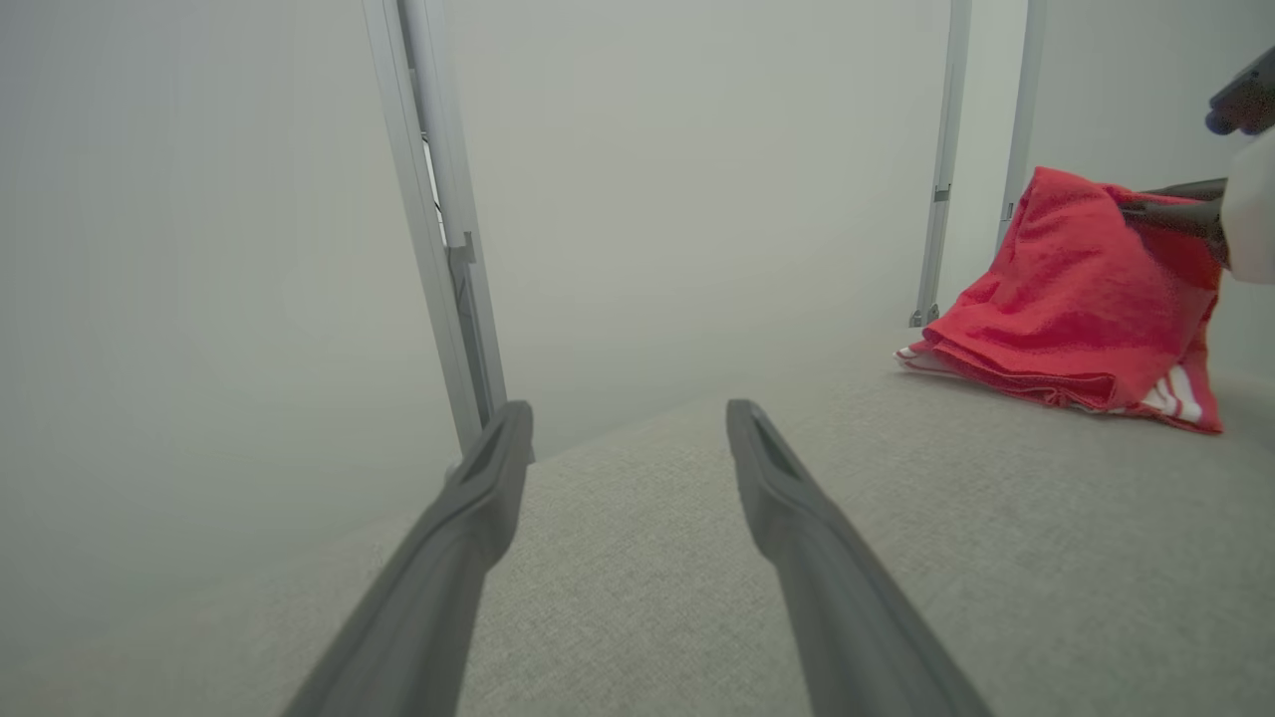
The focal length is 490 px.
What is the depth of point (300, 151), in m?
0.434
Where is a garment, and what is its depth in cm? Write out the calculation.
Position in the image: (1067, 300)
Endpoints: (1055, 406), (1105, 184)
Apparent size = √((1105 − 1055)² + (406 − 184)²) = 228 px
Physical size ≈ 16.0 cm
Distance from the camera = focal length × physical size / apparent size = 490 × 16.0 / 228 = 34.4 cm
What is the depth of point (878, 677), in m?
0.051
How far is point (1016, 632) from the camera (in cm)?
17.4
